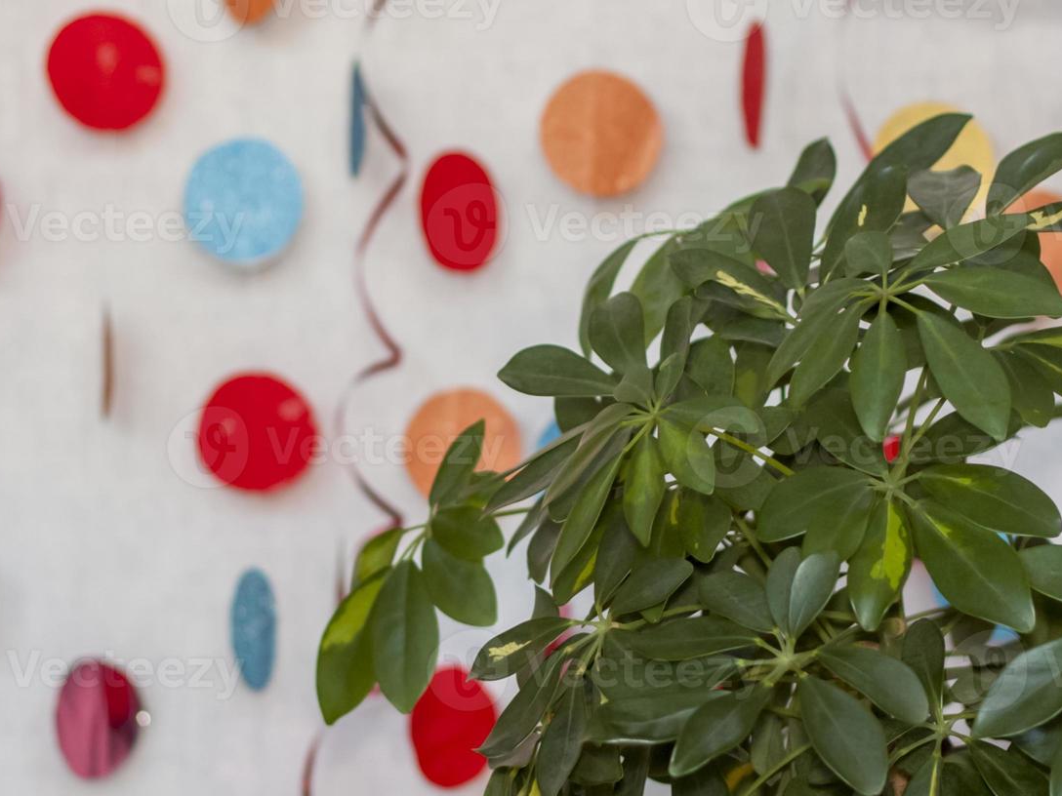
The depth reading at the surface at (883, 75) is 0.948 m.
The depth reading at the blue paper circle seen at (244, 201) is 0.936 m.
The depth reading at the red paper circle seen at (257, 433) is 0.933 m.
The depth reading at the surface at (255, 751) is 0.931 m.
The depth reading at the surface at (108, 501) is 0.935 m.
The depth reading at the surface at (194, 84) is 0.942 m.
